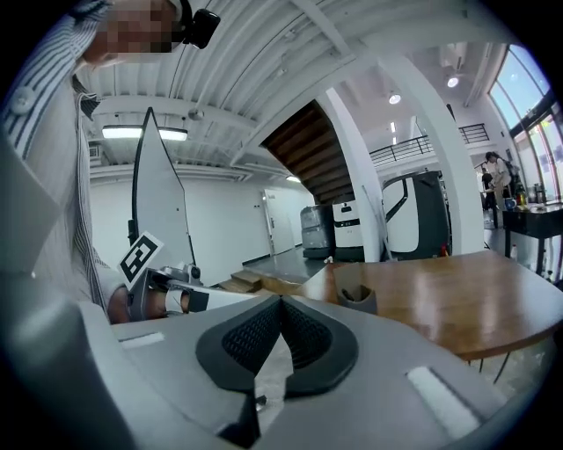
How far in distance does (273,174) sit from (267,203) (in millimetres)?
855

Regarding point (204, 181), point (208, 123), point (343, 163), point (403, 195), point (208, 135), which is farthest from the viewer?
point (204, 181)

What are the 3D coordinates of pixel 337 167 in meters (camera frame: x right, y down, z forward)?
(1.140, -1.226, 2.494)

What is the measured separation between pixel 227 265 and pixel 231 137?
2.681 meters

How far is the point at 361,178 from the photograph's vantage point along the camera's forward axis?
3.931 ft

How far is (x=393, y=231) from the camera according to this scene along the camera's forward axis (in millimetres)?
1212

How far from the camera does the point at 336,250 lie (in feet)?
6.890

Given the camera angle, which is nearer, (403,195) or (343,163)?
(403,195)

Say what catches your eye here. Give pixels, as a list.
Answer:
- small pen holder (356,298)

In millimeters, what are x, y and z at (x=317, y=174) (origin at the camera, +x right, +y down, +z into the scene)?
(746, -1114, 2670)

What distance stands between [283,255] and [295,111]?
312.9 centimetres

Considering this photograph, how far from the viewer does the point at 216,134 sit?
1933 millimetres

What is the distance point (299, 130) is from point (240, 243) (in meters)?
2.736

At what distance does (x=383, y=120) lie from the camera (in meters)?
3.774

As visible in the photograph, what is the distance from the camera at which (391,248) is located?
4.059 feet

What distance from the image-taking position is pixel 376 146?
470.2cm

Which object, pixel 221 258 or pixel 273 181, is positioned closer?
pixel 221 258

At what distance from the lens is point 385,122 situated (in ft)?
12.461
